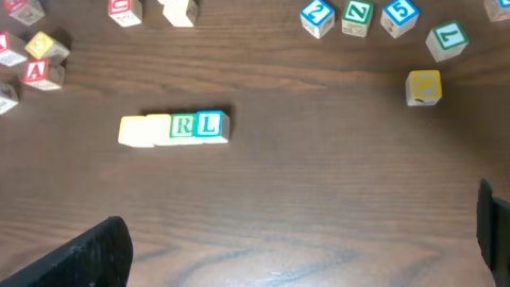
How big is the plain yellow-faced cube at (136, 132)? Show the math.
Actual size ≈ 3.5 cm
Edges: (136, 116), (136, 147)
Size in the image = 147 − 116 = 31 px
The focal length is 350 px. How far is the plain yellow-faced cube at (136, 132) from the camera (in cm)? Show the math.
Distance = focal length × actual size ÷ size in the image = 350 × 3.5 ÷ 31 = 39.5 cm
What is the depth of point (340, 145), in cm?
38.7
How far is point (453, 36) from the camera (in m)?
0.373
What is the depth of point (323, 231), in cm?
36.4
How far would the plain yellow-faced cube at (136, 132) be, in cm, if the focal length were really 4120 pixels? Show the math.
Distance = focal length × actual size ÷ size in the image = 4120 × 3.5 ÷ 31 = 465.2 cm
